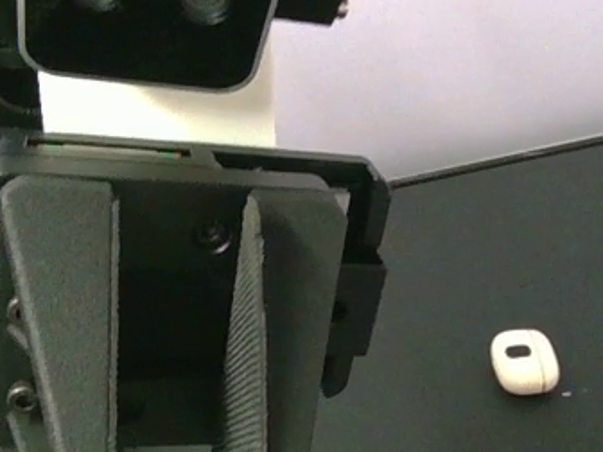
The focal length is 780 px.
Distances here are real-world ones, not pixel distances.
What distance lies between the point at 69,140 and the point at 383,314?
0.49 metres

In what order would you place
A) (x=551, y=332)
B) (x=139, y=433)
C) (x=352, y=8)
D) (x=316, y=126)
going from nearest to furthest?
(x=139, y=433)
(x=551, y=332)
(x=352, y=8)
(x=316, y=126)

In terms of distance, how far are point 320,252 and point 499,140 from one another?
72.0 cm

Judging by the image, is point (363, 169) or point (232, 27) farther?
point (363, 169)

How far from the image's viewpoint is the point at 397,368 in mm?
587

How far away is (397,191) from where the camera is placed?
75.9cm

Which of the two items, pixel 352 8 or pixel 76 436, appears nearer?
pixel 76 436

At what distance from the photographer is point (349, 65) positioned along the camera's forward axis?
0.73m

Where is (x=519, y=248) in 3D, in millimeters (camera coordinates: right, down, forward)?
(194, 20, 681)

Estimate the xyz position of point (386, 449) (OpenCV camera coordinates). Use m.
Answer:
(0.060, 0.155, 0.533)

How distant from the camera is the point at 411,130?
31.28 inches

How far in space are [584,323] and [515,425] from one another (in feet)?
0.39

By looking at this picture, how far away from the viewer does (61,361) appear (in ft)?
0.43

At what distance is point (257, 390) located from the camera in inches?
5.30

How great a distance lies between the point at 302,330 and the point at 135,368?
4.6cm

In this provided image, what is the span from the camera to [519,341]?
22.22 inches

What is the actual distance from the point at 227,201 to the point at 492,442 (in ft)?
1.41

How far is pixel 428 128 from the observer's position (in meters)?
0.80

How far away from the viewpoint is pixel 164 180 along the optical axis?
5.93 inches

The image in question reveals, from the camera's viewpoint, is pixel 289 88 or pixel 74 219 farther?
pixel 289 88

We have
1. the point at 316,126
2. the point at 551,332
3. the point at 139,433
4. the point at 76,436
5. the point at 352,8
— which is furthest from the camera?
the point at 316,126

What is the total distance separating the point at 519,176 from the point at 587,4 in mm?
185

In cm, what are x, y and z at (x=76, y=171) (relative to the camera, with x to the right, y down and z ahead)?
(-4.2, -1.0, 14.7)
